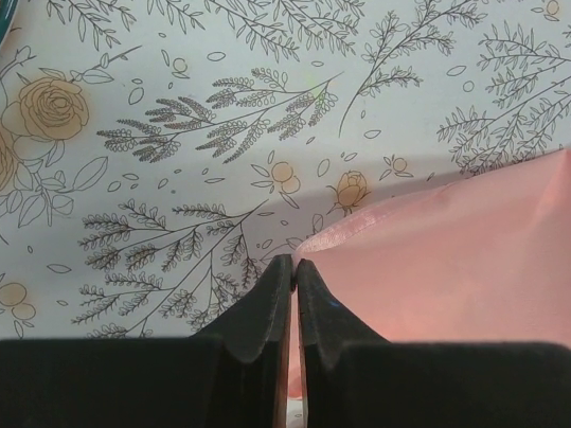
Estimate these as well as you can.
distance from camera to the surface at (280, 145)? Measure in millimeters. about 204 mm
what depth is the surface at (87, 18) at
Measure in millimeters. about 173 mm
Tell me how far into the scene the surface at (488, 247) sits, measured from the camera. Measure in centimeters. about 23.6 cm
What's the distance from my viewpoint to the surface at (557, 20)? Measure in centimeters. about 21.9 cm
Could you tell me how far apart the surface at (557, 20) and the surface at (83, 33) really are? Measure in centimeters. about 23.7 cm
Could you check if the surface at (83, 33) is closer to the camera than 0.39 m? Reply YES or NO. YES
